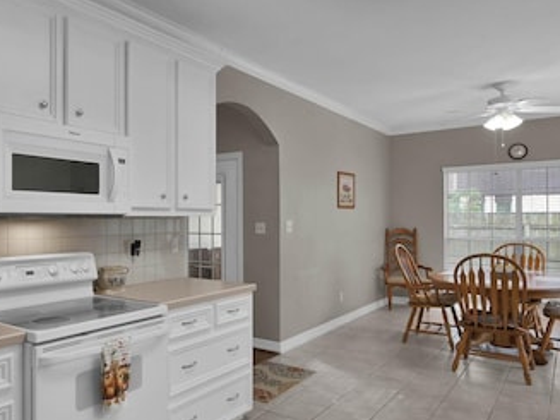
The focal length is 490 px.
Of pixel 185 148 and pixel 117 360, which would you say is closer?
pixel 117 360

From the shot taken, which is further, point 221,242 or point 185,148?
point 221,242

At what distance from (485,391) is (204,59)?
3130 millimetres

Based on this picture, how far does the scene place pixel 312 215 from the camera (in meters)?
5.32

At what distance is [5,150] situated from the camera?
1.94 m

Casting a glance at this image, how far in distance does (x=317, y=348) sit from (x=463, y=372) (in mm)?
1248

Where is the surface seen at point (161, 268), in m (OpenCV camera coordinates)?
(-0.83, 0.40, 3.31)

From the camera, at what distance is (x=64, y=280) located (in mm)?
2417

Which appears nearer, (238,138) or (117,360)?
(117,360)

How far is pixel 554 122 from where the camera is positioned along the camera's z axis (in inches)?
266

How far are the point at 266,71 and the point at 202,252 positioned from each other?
1.94 metres

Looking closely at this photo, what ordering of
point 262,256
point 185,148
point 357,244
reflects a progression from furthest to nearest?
point 357,244
point 262,256
point 185,148

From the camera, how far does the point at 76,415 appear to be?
1856 millimetres

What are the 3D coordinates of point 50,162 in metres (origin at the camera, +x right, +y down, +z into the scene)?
(-1.08, -0.23, 2.17)

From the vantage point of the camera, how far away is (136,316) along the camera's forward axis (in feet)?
7.13

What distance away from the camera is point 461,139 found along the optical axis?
286 inches

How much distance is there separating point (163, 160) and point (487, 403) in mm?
2777

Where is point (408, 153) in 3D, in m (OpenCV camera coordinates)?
(1.77, -0.81, 7.59)

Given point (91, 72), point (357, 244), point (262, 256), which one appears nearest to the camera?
point (91, 72)

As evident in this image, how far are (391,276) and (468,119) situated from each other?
7.60 feet

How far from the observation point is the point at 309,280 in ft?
17.1

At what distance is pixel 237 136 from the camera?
4.90m

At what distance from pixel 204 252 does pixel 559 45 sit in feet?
11.3
